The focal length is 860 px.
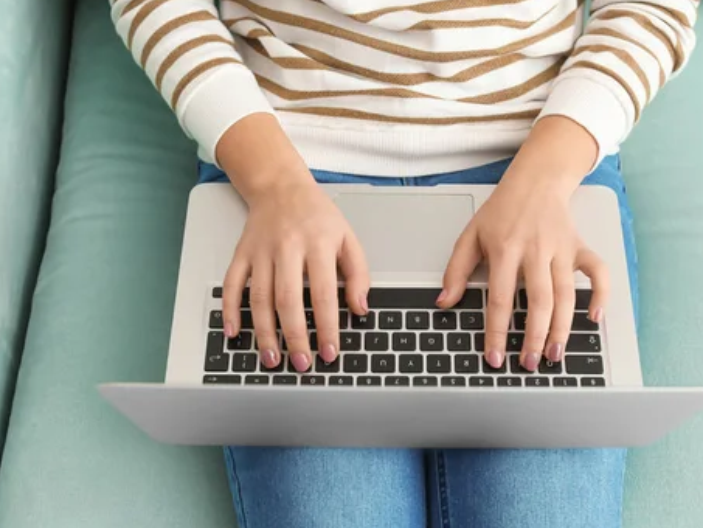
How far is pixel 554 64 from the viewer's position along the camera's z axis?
883 millimetres

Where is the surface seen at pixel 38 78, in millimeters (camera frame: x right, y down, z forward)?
(-369, -219, 1031)

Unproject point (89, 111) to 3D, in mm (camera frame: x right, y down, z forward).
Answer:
(-322, -188, 1074)

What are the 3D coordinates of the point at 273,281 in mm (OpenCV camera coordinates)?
(-65, 15, 729)

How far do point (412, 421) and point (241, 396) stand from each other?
0.45 feet

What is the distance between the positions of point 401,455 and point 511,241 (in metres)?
0.22

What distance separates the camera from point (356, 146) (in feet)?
2.76

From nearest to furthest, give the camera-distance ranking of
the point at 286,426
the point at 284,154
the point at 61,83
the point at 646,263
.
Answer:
the point at 286,426, the point at 284,154, the point at 646,263, the point at 61,83

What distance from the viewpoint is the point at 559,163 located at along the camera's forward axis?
77 centimetres

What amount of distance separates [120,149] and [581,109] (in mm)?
546

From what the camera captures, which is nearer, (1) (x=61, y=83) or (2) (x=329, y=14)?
(2) (x=329, y=14)

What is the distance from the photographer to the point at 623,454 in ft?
2.53

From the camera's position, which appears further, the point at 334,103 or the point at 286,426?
the point at 334,103

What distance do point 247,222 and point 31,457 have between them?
0.32m

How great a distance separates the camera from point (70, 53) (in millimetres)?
1144

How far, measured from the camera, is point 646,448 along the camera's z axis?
837 millimetres

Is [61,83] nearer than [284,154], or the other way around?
[284,154]

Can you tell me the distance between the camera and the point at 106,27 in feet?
3.74

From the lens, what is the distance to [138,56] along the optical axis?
2.83ft

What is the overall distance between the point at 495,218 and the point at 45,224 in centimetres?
57

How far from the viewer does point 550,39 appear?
2.81 feet

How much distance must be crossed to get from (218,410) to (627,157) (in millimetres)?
641

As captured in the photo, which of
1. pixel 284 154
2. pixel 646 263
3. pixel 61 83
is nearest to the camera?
pixel 284 154
